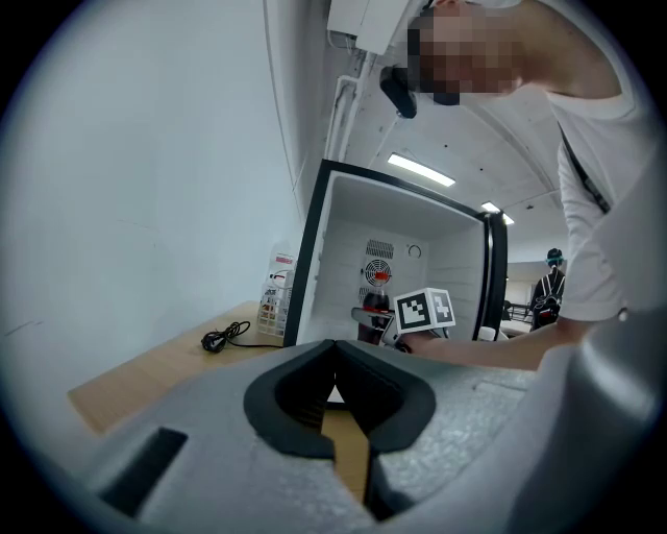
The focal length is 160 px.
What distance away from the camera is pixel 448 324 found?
0.698 feet

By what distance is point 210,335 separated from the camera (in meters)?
0.359

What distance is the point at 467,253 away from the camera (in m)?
0.325

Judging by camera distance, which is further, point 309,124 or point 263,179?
point 309,124

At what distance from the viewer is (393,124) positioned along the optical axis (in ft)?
4.935

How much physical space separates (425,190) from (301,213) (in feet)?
11.095

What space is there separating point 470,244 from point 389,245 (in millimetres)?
234

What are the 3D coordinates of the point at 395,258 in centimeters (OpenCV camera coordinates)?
(19.5, -2.2, 48.5)

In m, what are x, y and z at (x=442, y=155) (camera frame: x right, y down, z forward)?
(2.147, -2.176, 2.390)

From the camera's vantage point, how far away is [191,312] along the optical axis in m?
0.522

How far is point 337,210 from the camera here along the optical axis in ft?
1.328

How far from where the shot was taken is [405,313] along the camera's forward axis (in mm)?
243

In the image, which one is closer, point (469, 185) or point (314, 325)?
point (314, 325)

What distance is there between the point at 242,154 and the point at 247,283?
36.07 inches

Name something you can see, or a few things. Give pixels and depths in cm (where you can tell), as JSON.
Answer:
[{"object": "person", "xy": [549, 285]}, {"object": "fridge", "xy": [416, 261], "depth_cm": 48.8}]

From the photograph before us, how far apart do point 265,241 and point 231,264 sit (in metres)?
0.626

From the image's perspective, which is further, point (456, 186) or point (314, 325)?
point (456, 186)

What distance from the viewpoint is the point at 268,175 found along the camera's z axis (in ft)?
3.677
